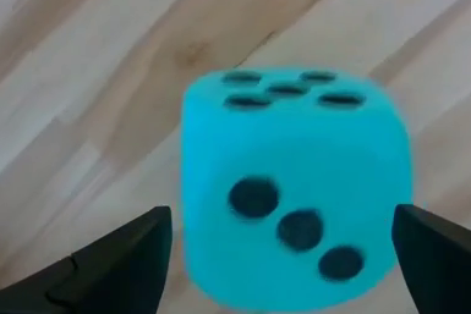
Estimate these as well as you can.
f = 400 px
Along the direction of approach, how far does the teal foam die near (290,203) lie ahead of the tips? around 0.8 inches
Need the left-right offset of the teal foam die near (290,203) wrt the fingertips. 0.1 inches to the right
